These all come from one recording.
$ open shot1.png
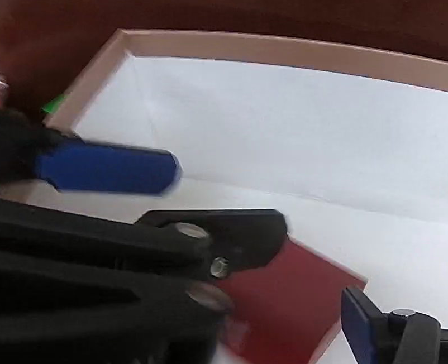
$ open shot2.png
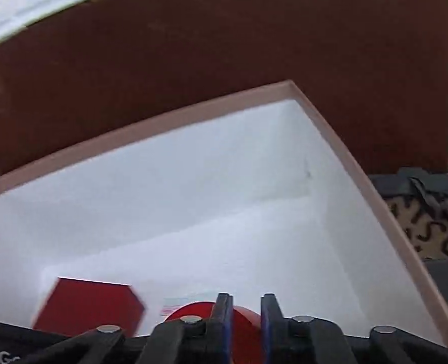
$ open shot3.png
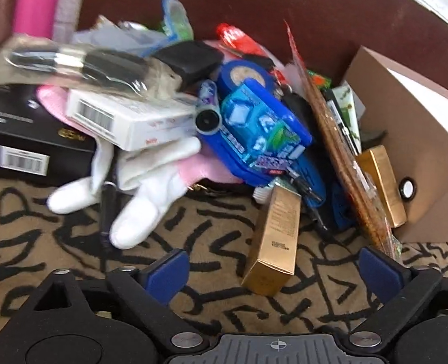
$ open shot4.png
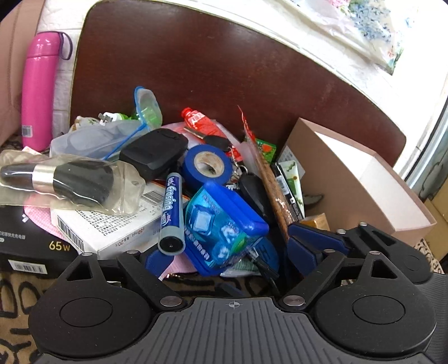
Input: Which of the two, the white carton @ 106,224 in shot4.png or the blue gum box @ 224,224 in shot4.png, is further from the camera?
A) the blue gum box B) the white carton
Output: A
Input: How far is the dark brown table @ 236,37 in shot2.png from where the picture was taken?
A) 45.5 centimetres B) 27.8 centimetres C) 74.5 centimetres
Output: B
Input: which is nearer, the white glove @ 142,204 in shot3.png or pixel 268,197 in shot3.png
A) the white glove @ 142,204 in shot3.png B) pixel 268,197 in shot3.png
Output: A
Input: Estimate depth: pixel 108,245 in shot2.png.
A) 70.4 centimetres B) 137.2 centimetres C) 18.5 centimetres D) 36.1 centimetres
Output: D
